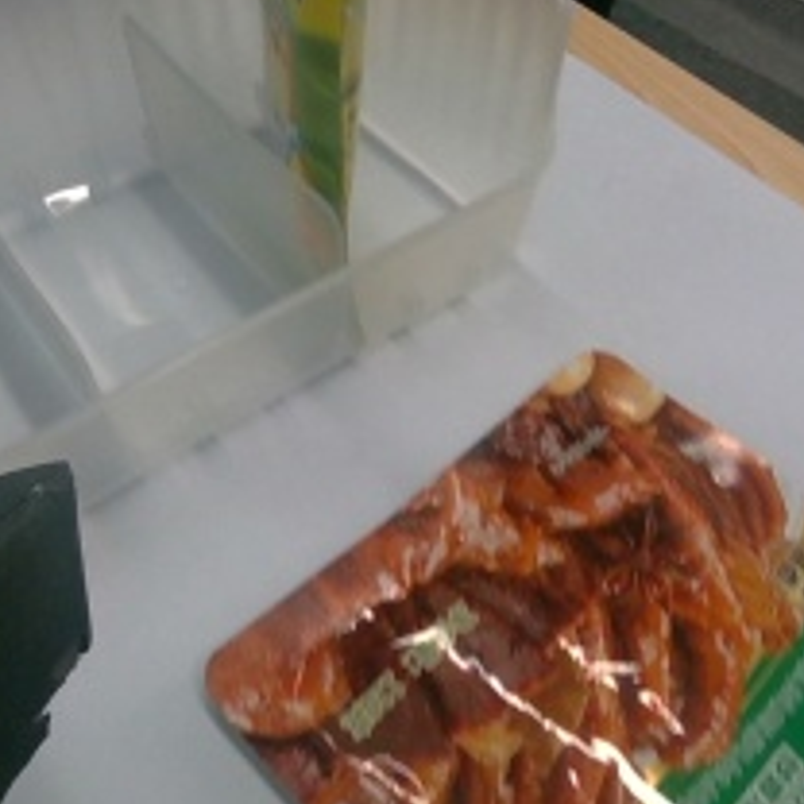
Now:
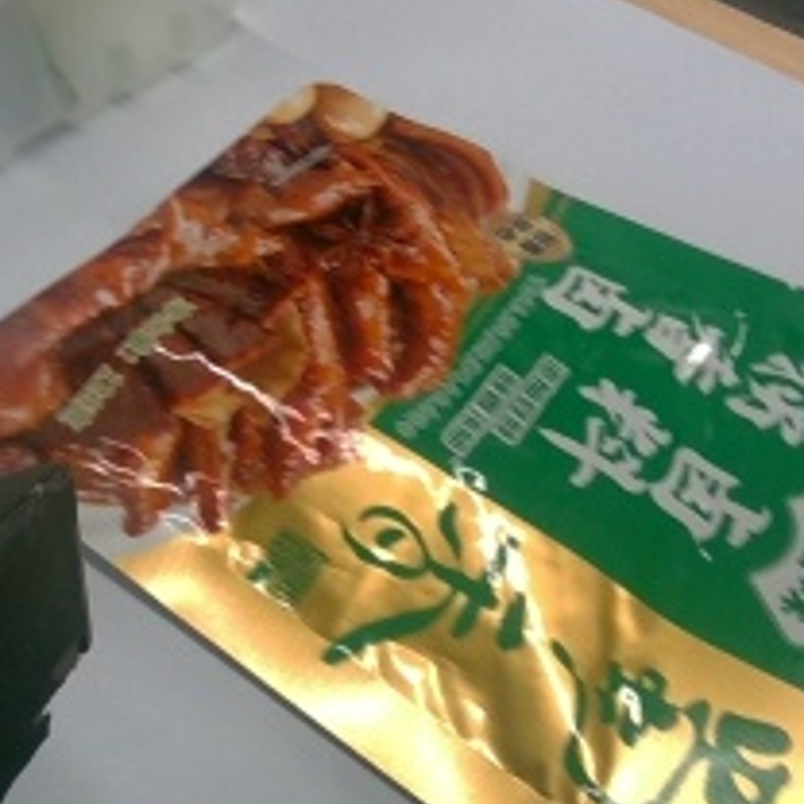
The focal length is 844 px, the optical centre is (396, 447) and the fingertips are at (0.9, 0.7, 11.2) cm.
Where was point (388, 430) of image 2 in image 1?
out of view
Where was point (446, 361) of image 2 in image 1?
[728, 730]
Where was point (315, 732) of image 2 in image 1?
out of view
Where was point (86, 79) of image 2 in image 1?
[376, 320]
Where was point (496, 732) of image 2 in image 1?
out of view
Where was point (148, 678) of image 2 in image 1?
out of view
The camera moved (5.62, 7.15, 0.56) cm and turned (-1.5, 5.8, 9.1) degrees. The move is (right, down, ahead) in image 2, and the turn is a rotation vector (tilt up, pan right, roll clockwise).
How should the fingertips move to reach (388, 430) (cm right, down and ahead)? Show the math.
Match in image 1: out of view, so can't triangulate
Depth ~ 19.4 cm
Right of the camera = (x - centre x) * depth / focal length = (388 - 396) * 19.4 / 844 = -0.2 cm
Down from the camera = (y - centre y) * depth / focal length = (430 - 447) * 19.4 / 844 = -0.4 cm
From the fingertips = (right, down, depth) - fingertips = (-0.2, -0.4, 19.4) - (0.9, 0.7, 11.2) = (-1.1, -1.1, 8.2) cm
Would the fingertips close on that exact spot? no
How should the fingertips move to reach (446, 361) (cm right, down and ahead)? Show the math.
Match in image 1: (728, 730)
Lens distortion: small
Without the rotation = (728, 730) rotated by (1.5, -5.8, -9.1) degrees = (668, 649)
Shift in y = 649 - 361 = 288 px
Pixels from centre = 649 - 447 = 202 px
Depth = (focal length * move down - pixels from centre * move ahead) / shift = (844 * 7.15 - 202 * 0.56) / 288 = (6034.6 - 113.12) / 288 = 5921.48 / 288 = 20.6 cm
Right of the camera = (x - centre x) * depth / focal length = (446 - 396) * 20.6 / 844 = 1.2 cm
Down from the camera = (y - centre y) * depth / focal length = (361 - 447) * 20.6 / 844 = -2.1 cm
From the fingertips = (right, down, depth) - fingertips = (1.2, -2.1, 20.6) - (0.9, 0.7, 11.2) = (0.3, -2.8, 9.4) cm
Would the fingertips close on that exact spot? no
